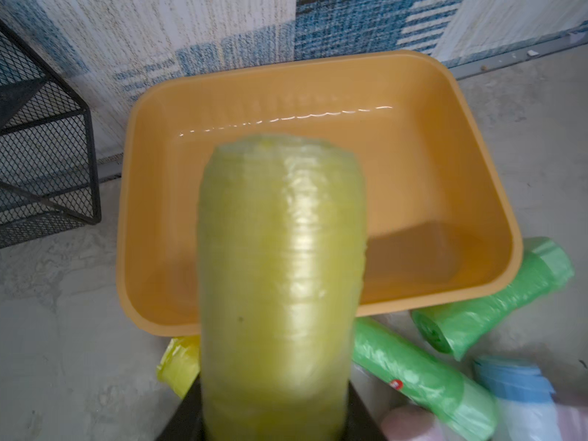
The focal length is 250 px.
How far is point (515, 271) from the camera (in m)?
0.197
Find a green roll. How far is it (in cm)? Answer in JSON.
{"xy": [426, 380], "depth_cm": 20.6}
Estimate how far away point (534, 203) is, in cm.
28.6
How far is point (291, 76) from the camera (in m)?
0.270
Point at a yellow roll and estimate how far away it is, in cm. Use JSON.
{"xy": [282, 205], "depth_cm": 5.1}
